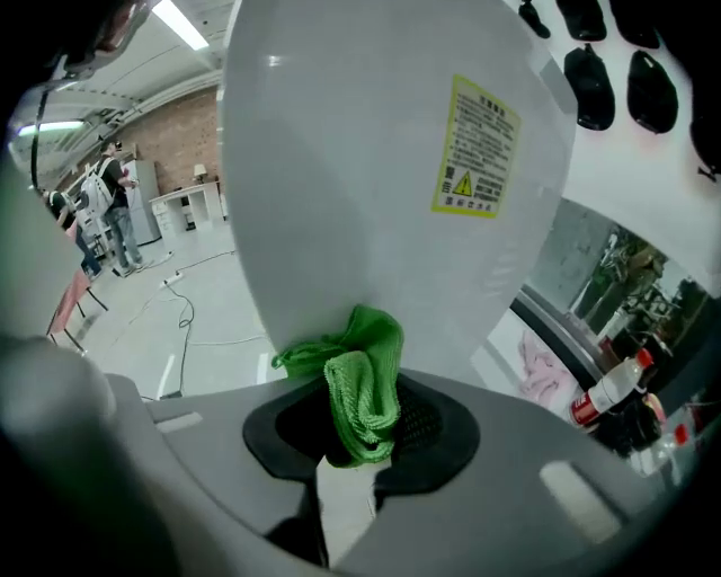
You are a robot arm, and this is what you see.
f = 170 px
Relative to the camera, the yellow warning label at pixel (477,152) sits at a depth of 2.5 in.
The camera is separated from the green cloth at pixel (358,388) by 3.2 in.
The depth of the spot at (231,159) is 1.6 in.
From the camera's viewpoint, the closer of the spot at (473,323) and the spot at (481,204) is the spot at (481,204).
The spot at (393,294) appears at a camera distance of 4.0 in.
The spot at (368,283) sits 3.5 in from the camera.
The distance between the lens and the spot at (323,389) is 3.1 in.
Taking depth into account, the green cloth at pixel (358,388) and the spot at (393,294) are 2.2 in apart.
